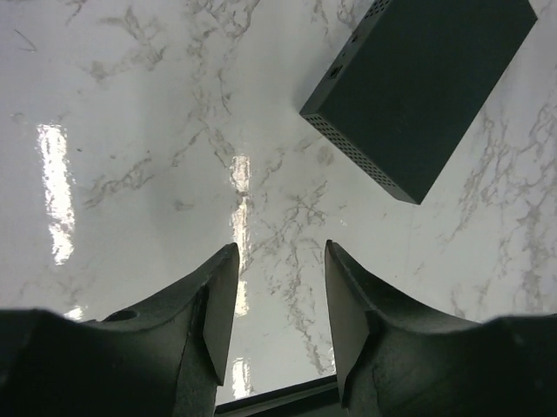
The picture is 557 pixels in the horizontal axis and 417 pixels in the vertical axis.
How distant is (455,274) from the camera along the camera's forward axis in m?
0.295

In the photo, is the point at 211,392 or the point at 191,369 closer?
the point at 191,369

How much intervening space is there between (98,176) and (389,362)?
16.6cm

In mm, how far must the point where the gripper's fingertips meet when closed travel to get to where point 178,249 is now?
76

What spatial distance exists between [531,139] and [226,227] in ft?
0.913

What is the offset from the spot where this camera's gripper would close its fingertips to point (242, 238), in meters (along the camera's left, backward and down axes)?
(0.024, -0.062, -0.001)

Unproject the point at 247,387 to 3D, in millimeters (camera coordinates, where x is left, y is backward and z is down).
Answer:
(25, -235, 123)

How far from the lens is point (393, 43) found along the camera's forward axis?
0.196 metres

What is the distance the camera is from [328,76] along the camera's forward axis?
20.3 cm

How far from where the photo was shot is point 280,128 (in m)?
0.206

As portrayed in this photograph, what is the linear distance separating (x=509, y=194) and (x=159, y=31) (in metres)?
0.304

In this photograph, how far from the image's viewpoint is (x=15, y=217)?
0.536ft

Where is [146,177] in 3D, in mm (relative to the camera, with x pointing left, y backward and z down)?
(73, -183, -17)

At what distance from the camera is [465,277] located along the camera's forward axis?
300mm

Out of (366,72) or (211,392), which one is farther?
(366,72)

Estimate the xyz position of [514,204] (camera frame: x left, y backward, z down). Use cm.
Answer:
(-21.0, -30.7, -0.5)

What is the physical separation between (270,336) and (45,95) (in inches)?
7.48

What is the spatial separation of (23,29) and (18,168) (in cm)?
6.2

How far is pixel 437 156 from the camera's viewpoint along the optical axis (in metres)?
0.226

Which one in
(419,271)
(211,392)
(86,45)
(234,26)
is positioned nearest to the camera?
(211,392)

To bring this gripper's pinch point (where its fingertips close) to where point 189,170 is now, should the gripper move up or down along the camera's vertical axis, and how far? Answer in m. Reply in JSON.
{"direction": "up", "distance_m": 0.040}

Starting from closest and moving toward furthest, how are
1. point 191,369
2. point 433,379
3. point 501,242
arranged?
point 433,379
point 191,369
point 501,242

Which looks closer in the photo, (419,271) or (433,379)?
(433,379)

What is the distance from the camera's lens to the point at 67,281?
17.8 centimetres

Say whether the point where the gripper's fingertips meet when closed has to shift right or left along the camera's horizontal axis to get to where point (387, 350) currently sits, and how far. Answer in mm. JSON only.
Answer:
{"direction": "right", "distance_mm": 21}

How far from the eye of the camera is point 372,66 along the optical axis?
193 mm

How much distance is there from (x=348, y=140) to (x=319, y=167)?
0.031m
